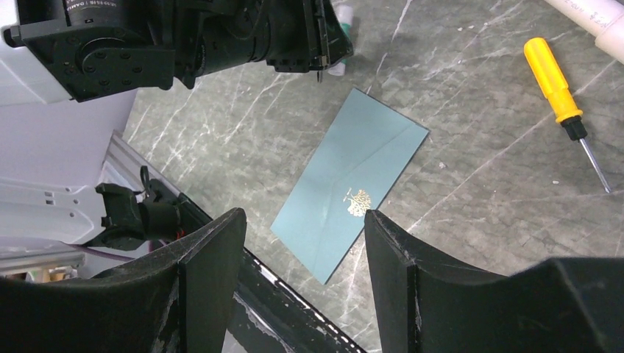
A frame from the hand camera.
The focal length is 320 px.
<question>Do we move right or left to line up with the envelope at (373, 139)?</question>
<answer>Right.</answer>
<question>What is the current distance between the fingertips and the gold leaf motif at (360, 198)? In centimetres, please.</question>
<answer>23.3 cm.</answer>
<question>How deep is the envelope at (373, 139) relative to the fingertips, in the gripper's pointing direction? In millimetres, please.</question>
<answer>190 mm.</answer>
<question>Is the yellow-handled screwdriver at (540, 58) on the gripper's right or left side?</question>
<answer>Right.</answer>
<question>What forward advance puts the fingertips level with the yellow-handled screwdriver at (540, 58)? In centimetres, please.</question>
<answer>18.0 cm.</answer>
